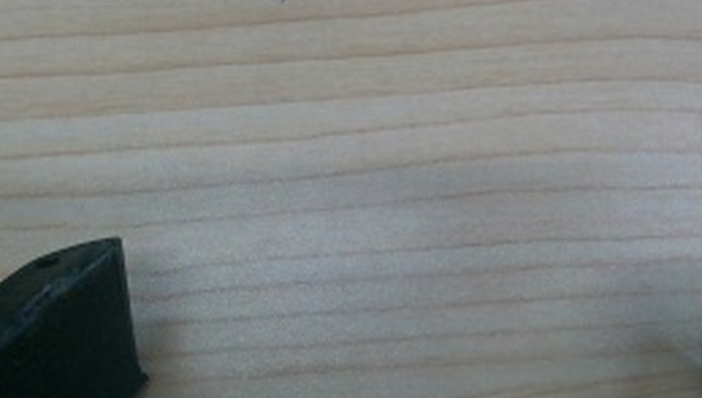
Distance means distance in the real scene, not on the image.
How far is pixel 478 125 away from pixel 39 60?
0.090 m

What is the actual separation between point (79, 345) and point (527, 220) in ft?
0.244

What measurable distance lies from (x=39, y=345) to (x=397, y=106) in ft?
0.253

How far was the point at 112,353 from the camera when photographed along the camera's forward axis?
0.075m

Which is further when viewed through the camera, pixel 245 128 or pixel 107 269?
pixel 245 128

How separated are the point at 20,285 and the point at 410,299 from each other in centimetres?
5.7

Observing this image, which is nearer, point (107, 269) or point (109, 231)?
point (107, 269)

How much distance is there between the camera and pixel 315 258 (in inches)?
4.00

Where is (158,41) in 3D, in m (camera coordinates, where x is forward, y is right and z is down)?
(0.126, -0.040, -0.033)

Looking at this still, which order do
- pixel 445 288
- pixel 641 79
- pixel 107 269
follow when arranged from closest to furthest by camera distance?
pixel 107 269 → pixel 445 288 → pixel 641 79

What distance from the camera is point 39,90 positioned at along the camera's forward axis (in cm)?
12.0

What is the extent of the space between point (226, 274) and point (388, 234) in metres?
0.029

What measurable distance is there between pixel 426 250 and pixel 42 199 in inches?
2.77

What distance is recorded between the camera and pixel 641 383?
0.091m

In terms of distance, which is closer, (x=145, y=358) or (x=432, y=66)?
(x=145, y=358)

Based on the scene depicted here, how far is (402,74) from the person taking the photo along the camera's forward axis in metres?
0.121

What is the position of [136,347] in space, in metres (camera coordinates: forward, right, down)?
(0.094, -0.035, 0.024)

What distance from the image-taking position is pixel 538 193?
108 millimetres

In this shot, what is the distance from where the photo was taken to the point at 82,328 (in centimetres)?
7.0

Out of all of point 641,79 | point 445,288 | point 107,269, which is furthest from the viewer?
point 641,79

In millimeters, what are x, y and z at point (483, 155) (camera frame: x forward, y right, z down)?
(112, 25, -8)

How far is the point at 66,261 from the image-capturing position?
0.241 feet

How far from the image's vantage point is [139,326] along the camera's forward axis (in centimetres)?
9.6
